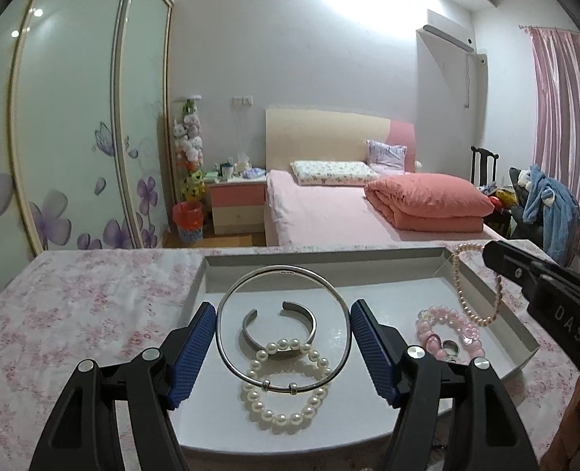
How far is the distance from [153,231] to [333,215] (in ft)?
4.298

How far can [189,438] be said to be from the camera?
0.364 feet

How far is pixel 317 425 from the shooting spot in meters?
0.129

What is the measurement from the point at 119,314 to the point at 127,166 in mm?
1385

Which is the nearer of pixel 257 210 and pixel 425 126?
pixel 257 210

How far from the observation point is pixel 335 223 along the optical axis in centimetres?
119.3

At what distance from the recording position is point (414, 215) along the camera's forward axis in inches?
43.93

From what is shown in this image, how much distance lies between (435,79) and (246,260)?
289.1 cm

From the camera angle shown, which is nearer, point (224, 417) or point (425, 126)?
point (224, 417)

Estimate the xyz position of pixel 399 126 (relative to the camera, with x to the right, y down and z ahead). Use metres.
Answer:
(1.073, -1.063, 2.035)

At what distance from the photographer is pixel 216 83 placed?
1742 mm

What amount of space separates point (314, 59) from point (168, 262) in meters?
2.200

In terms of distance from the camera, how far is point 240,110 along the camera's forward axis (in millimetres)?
1887

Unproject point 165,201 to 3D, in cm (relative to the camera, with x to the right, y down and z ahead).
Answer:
(-107.1, -30.1, 189.0)

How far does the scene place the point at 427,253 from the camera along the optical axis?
29.9cm

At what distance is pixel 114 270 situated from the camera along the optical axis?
0.930ft

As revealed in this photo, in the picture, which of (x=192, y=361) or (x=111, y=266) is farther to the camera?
(x=111, y=266)
